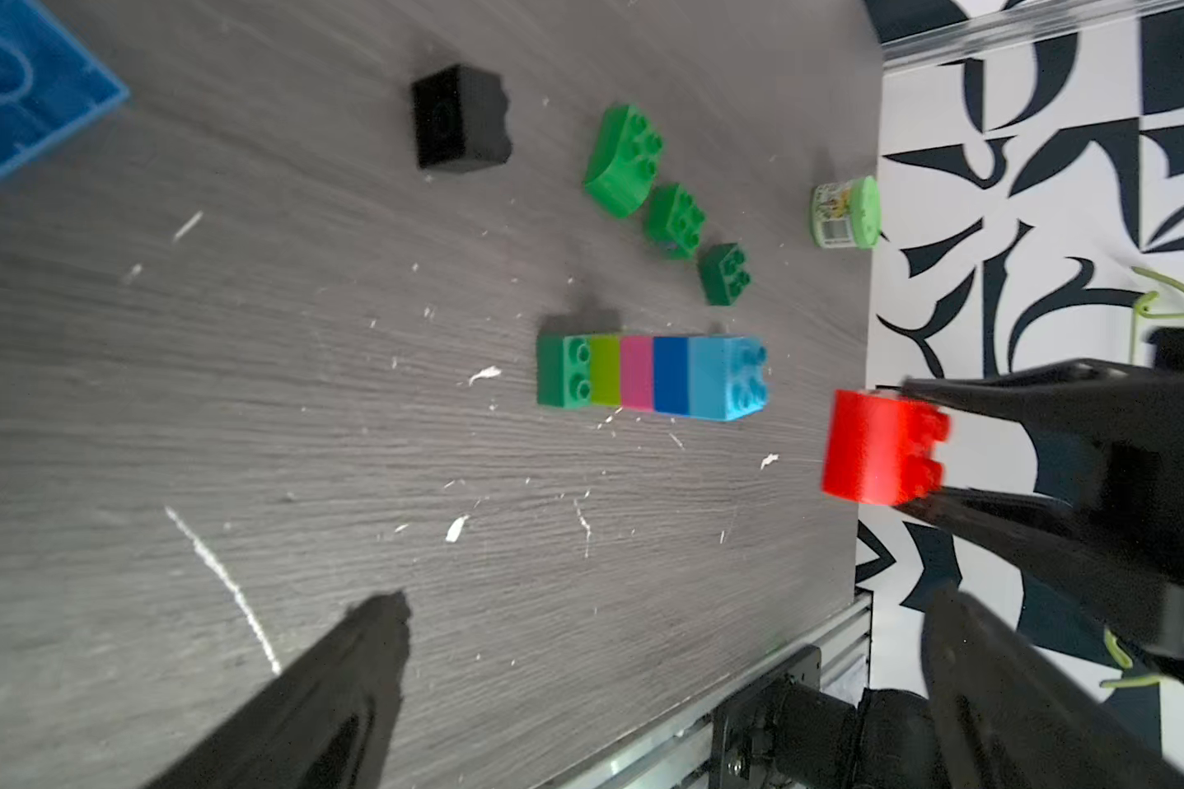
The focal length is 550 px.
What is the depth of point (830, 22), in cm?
62.4
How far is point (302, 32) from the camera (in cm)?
18.4
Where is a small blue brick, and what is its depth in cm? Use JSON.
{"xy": [723, 358], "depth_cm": 22.6}
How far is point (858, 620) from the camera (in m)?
0.681
